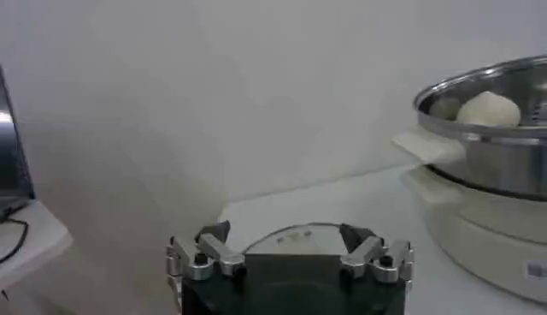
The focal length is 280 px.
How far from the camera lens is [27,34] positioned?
66.2 cm

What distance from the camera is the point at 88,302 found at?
1.06m

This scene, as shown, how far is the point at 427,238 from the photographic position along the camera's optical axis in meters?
0.46

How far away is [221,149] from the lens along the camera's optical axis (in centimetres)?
72.6

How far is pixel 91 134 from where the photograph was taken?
2.468 ft

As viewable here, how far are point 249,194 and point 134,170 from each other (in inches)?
12.92

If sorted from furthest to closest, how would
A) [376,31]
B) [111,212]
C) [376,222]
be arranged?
[111,212], [376,31], [376,222]

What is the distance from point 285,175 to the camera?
73.3 cm

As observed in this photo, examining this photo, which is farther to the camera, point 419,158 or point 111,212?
point 111,212

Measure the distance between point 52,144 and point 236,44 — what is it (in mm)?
595

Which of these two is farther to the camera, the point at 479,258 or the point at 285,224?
the point at 285,224

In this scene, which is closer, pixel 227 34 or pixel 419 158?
pixel 419 158

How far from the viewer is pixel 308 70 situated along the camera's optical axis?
623 millimetres

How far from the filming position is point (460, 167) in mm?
313

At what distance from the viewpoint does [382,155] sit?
2.228 feet

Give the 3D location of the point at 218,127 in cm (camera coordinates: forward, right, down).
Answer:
(70.3, -13.3, -7.4)

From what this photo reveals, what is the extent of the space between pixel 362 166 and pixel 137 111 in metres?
0.58

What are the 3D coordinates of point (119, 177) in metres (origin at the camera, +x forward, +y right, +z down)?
(0.801, -0.435, 0.056)

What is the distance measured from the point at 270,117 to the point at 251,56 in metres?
0.15

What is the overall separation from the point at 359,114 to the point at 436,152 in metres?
0.35

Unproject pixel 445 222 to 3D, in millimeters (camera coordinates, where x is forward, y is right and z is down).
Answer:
(386, 240, 88)

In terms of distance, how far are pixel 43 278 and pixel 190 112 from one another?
2.954 feet

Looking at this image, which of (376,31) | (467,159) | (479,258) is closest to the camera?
(467,159)
